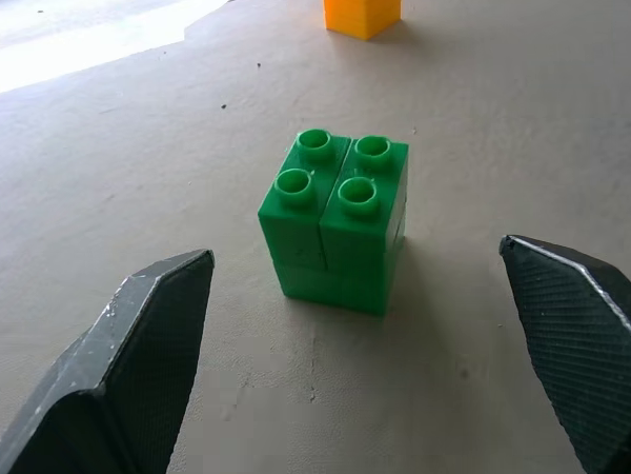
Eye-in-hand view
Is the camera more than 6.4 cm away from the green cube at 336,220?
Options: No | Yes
Yes
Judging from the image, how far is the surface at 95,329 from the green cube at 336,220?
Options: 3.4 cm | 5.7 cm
5.7 cm
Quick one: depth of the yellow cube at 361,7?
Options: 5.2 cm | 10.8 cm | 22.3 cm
22.3 cm
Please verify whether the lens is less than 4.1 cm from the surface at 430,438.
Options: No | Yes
No
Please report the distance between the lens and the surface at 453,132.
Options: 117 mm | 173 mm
173 mm
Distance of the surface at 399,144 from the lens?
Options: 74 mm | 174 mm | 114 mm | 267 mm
114 mm
